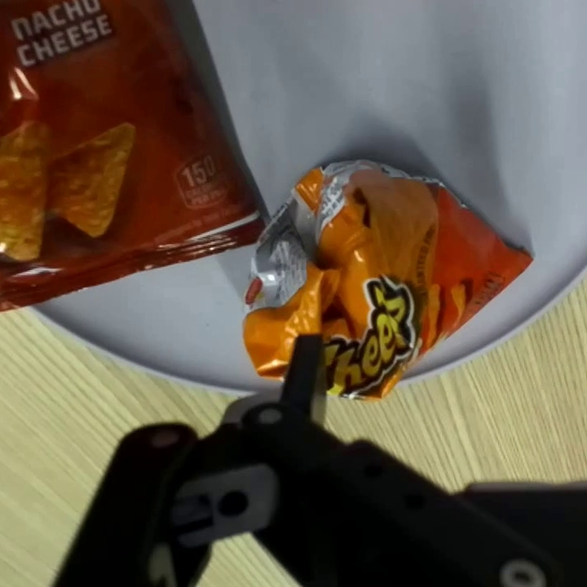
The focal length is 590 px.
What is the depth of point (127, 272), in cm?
21.0
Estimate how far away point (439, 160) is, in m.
0.22
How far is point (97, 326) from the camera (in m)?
0.25
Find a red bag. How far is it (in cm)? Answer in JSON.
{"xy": [66, 172], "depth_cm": 17.4}
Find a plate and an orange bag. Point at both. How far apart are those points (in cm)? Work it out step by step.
Plate: at (565, 106), depth ≈ 20.8 cm
Orange bag: at (380, 268), depth ≈ 17.1 cm
Offset across the image ≈ 8.7 cm
Depth offset = 20.8 - 17.1 = 3.7 cm
Total distance = √(offset across the image² + depth offset²) = √(8.7² + 3.7²) = 9.5 cm
